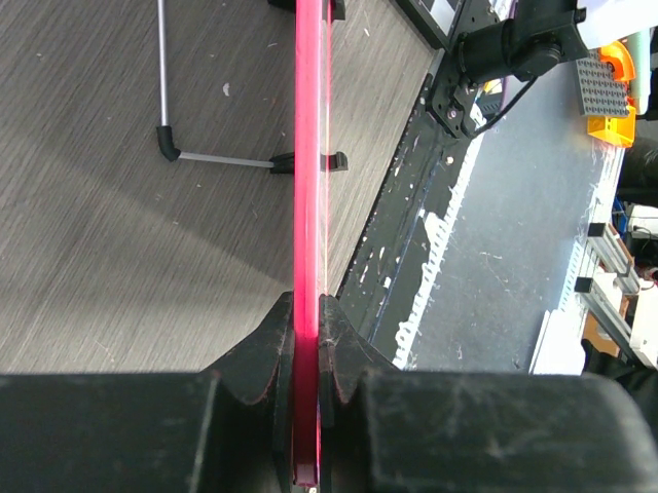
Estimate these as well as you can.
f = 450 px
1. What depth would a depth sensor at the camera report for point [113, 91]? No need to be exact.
12 in
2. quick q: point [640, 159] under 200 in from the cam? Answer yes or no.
yes
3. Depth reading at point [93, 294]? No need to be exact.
12 in
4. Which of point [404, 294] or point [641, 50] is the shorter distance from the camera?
point [404, 294]
